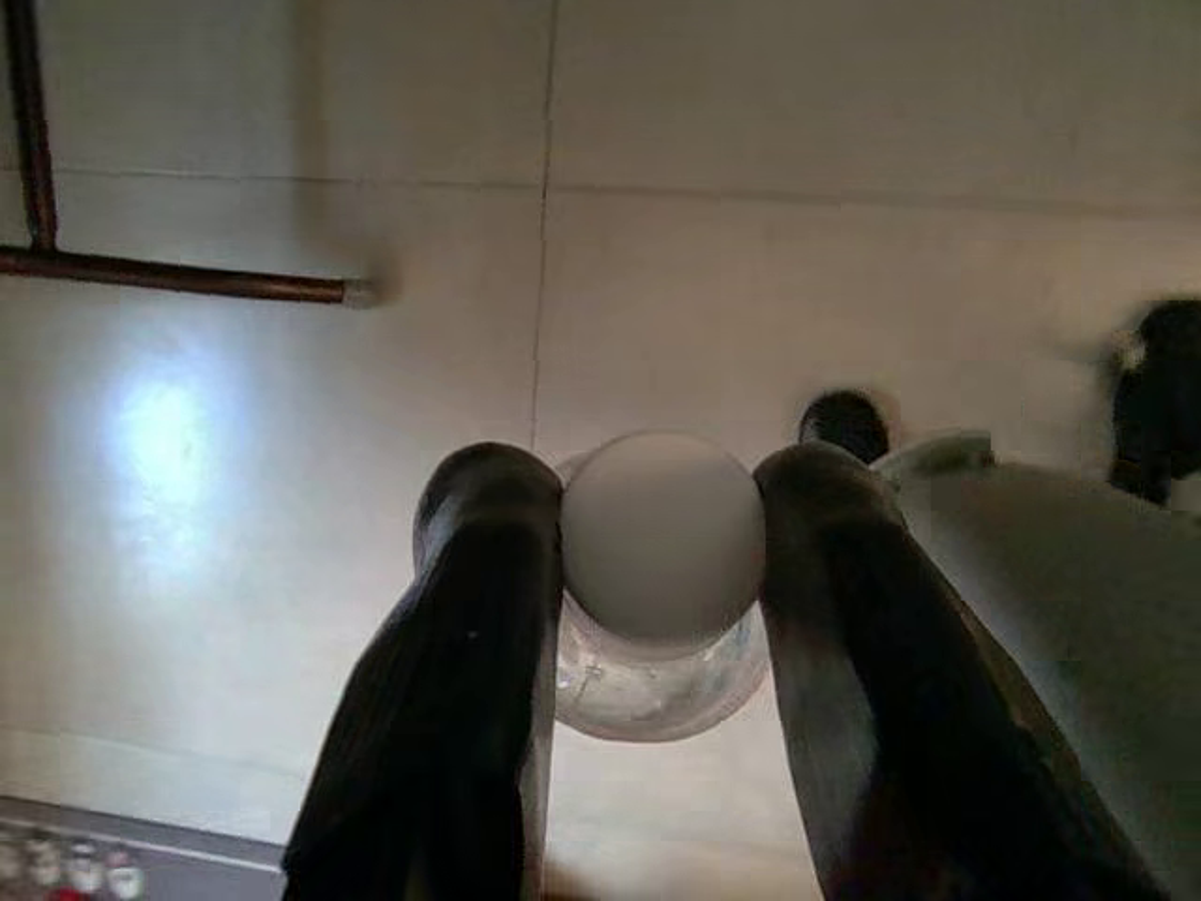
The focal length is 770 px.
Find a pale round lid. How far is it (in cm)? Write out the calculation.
Position in the image: (665, 554)
Edges: (663, 434), (663, 646)
Span in pixels = 646 - 434 = 212 px
True span: about 2.5 cm
Depth = focal length * true span / span in pixels = 770 * 2.5 / 212 = 9.1 cm
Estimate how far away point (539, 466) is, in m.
0.096
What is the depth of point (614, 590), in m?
0.090
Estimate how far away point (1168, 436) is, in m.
0.585
